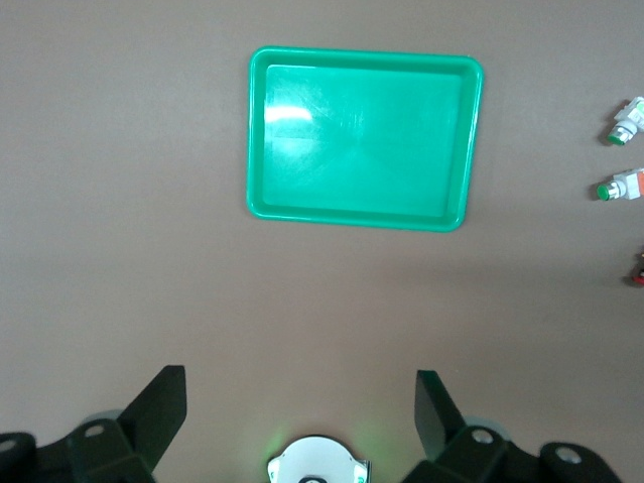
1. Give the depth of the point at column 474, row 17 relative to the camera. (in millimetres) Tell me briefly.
The point at column 474, row 17 appears at a camera distance of 557 mm.
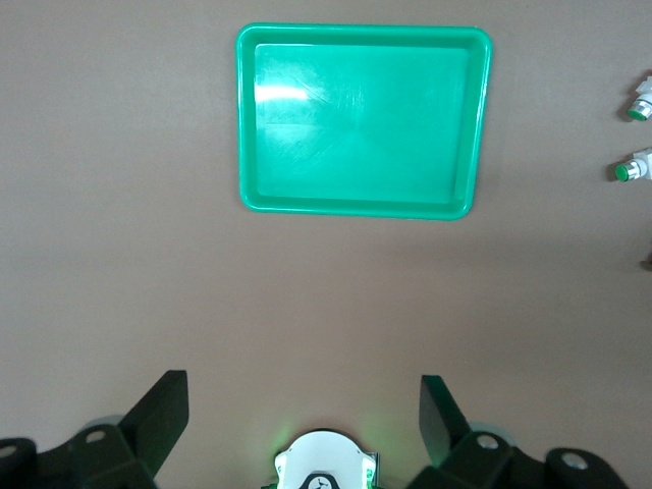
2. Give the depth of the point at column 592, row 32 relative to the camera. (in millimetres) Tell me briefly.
The point at column 592, row 32 appears at a camera distance of 516 mm.
